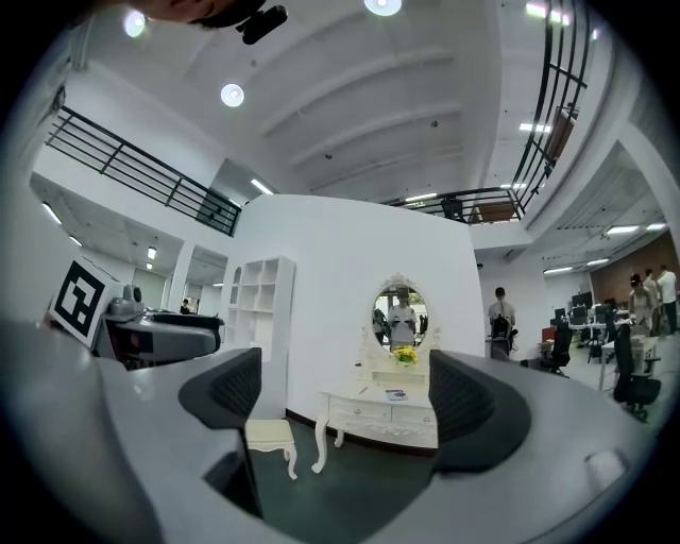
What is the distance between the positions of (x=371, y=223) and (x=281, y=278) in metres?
1.176

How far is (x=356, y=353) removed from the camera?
54.53 inches

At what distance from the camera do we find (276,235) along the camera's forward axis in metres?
2.417

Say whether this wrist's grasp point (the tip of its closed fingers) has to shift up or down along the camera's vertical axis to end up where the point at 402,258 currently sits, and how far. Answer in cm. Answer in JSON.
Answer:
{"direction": "up", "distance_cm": 16.9}

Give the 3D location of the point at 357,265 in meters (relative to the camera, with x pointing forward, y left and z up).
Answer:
(1.590, -0.181, 0.064)

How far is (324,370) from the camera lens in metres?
1.482

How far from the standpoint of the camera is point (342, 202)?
76.21 inches

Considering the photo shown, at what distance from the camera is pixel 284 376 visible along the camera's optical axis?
5.315 ft

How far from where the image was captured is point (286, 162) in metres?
4.824

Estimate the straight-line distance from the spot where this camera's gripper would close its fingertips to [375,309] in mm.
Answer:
1326

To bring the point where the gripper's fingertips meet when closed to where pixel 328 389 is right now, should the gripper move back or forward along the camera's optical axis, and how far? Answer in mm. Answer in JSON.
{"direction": "forward", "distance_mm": 859}

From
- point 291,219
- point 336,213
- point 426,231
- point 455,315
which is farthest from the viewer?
point 291,219

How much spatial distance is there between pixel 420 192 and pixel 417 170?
3.296ft

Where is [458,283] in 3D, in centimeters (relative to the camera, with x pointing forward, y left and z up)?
(113.5, -97.2, -9.5)

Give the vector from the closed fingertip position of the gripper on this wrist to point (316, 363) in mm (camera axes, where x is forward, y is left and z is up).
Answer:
(1436, 237, -919)

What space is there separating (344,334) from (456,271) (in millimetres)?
1150

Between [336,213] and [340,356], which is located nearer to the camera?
[340,356]

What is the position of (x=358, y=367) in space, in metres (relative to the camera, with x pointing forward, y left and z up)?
(1.150, -0.151, -0.753)

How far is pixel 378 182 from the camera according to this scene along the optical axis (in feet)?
16.532

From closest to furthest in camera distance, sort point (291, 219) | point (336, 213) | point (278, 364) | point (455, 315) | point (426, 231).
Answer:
1. point (455, 315)
2. point (426, 231)
3. point (278, 364)
4. point (336, 213)
5. point (291, 219)

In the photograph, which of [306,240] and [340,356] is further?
[306,240]

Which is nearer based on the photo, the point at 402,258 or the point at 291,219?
the point at 402,258

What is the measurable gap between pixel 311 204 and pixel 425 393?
2439mm

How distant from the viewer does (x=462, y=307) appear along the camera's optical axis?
3.520 feet

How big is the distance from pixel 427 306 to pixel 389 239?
0.711 meters

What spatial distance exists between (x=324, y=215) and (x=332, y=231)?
12.17 inches

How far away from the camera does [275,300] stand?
167.1 centimetres
